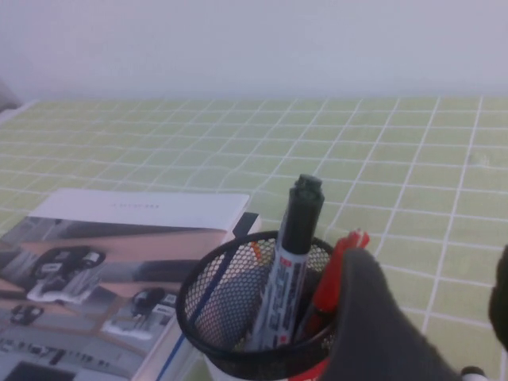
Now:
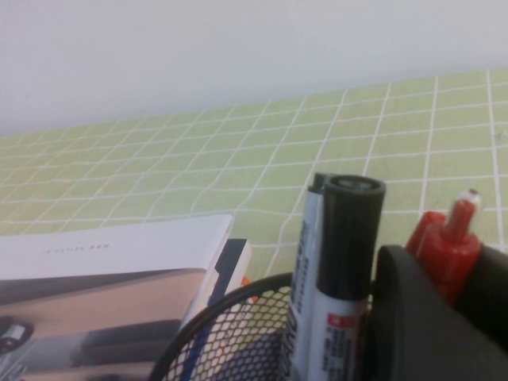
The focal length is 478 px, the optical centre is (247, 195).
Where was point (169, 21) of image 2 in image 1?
[219, 22]
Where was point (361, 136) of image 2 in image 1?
[364, 142]
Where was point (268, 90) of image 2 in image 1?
[296, 90]
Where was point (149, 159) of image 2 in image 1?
[189, 139]
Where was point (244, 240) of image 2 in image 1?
[256, 215]
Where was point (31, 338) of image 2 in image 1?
[104, 261]
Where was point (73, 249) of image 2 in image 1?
[132, 205]
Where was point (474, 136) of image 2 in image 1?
[452, 154]
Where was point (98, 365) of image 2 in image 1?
[150, 282]
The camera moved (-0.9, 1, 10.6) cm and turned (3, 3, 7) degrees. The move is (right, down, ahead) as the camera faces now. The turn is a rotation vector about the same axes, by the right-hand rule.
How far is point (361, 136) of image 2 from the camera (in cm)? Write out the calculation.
Match in image 1: (364, 142)
Lens distortion: small
With the camera's turn undone = (364, 142) rotated by (-3, -3, -7) degrees = (332, 155)
Parallax in x = 332 − 361 = -29 px
Pixels from centre = 332 − 247 = 85 px
Depth = (focal length × move right − pixels from centre × move ahead) ÷ parallax = (478 × (-0.9) − 85 × 10.6) ÷ (-29) = (-430.2 − 901) ÷ (-29) = -1331.2 ÷ (-29) = 45.9 cm
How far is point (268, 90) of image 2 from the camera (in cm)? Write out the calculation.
Match in image 1: (296, 90)
Lens distortion: small
With the camera's turn undone = (296, 90) rotated by (-3, -3, -7) degrees = (259, 113)
Parallax in y = 113 − 90 = 23 px
Pixels from centre = 113 − 195 = -82 px
Depth = (focal length × move down − pixels from centre × move ahead) ÷ parallax = (478 × 1 − (-82) × 10.6) ÷ 23 = (478 − (-869.2)) ÷ 23 = 1347.2 ÷ 23 = 58.6 cm
